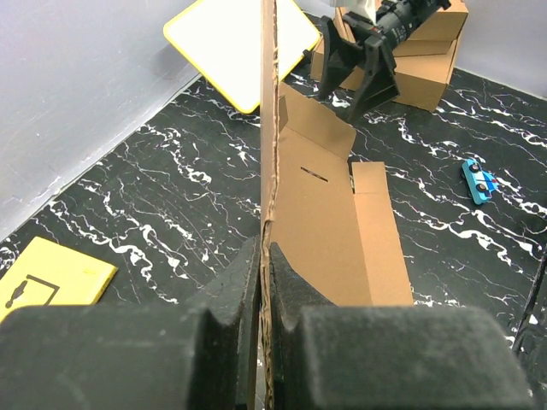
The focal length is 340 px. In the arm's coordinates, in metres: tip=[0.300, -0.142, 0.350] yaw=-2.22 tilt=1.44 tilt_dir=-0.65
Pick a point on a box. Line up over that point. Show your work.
Box: at (335, 232)
Spot straight below the gripper: (269, 360)
Gap right in the image ≈ 0.092 m
Gap up in the image ≈ 0.160 m
Image right, in the arm's axes = (cos(yaw), sin(yaw)) = (cos(-2.22), sin(-2.22)) = (-0.605, -0.797)
Image up, in the arm's axes = (-sin(yaw), cos(yaw)) = (0.797, -0.605)
Move = gap right · image right + gap up · image up = 0.092 · (-0.605, -0.797) + 0.160 · (0.797, -0.605) = (0.072, -0.170) m
Goal = tip + move = (0.300, -0.142) + (0.072, -0.170) = (0.372, -0.312) m
Distance to move = √(0.072² + (-0.170)²) = 0.185 m
Lined up already (within 0.02 m)? 0.185 ≥ 0.02, so no
